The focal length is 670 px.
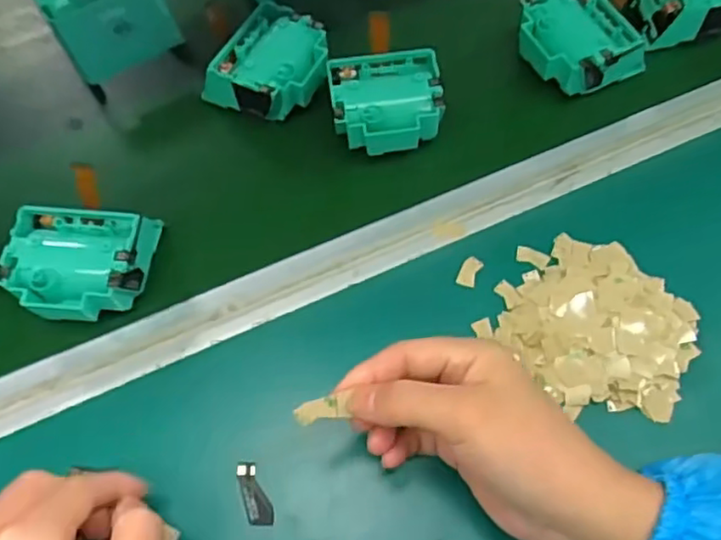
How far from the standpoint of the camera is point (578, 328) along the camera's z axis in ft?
1.290

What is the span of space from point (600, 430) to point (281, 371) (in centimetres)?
19.2

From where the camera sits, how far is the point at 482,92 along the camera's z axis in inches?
19.69

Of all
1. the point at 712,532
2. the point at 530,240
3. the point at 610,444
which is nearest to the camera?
the point at 712,532

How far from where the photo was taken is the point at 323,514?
1.194 feet

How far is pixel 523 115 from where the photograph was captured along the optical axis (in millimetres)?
483

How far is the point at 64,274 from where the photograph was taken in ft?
1.339

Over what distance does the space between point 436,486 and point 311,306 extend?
133 mm

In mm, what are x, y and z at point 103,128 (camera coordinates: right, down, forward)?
(-188, -103, 508)

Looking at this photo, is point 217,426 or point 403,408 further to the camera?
point 217,426

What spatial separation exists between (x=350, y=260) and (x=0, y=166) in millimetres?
265

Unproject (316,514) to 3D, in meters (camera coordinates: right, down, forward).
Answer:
(-0.024, 0.134, 0.364)

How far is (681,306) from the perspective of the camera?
39.6 cm

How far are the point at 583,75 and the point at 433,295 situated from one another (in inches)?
7.27

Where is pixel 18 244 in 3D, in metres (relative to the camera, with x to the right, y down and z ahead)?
(-0.204, -0.015, 0.413)

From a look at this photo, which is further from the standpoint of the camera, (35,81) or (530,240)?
(35,81)

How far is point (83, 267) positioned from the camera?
1.350 ft

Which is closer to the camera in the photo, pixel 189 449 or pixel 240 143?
pixel 189 449

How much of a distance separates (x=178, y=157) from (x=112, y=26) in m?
0.100

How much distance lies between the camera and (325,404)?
326mm

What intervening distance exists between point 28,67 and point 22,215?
184 millimetres

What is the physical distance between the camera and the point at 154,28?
1.609ft

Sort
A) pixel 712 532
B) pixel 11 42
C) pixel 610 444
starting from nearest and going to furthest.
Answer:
pixel 712 532
pixel 610 444
pixel 11 42
